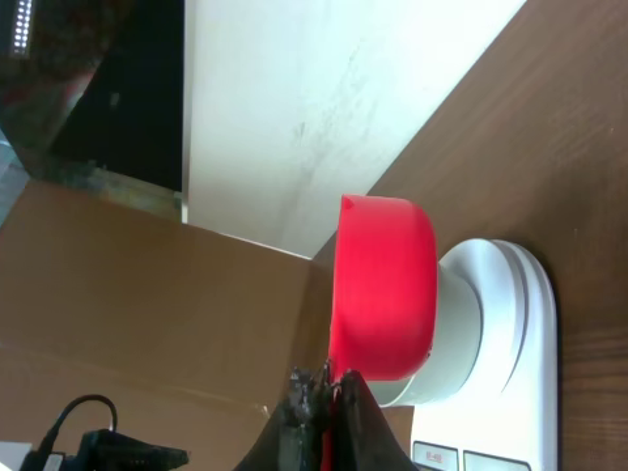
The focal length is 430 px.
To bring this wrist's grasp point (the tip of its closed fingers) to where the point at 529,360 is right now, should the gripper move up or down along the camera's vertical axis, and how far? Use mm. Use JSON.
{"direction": "down", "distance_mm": 43}

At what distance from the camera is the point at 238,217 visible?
1.071 metres

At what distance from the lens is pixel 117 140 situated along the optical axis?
3.547 feet

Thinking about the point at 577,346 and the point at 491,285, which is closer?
the point at 577,346

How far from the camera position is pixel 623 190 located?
25.5cm

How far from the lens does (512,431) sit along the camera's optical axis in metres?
0.254

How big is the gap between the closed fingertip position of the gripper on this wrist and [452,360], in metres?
0.204

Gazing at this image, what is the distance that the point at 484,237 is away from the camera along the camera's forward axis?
1.284ft

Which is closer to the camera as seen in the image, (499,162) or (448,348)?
(448,348)

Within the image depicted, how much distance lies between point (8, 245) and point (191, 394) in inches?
22.13

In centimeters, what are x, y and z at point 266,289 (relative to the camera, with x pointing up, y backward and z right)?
(-14.4, -114.0, -12.5)

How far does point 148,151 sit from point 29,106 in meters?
0.288

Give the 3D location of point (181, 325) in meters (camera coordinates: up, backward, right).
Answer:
(-0.219, -1.056, -0.323)

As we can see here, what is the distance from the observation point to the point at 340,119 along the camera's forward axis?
0.688 meters

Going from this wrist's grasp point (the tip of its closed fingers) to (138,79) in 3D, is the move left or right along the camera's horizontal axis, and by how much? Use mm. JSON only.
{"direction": "left", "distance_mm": 349}

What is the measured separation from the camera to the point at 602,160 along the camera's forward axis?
28.0cm

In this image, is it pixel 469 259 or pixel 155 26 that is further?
pixel 155 26

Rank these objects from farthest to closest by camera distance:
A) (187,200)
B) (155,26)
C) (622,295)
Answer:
1. (187,200)
2. (155,26)
3. (622,295)

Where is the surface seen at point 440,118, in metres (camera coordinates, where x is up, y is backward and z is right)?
(0.165, -0.591, 0.179)

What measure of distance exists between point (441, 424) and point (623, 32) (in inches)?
12.73

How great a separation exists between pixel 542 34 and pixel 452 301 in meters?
0.298

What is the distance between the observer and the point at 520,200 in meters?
0.356

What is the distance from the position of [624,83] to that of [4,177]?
1.631 meters

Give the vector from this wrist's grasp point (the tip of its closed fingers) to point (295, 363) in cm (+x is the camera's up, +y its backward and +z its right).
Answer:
(-26.5, -90.9, -4.8)

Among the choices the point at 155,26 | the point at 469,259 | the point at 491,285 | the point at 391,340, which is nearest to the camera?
the point at 391,340

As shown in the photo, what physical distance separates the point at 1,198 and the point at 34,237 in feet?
2.198

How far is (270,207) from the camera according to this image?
99.4 centimetres
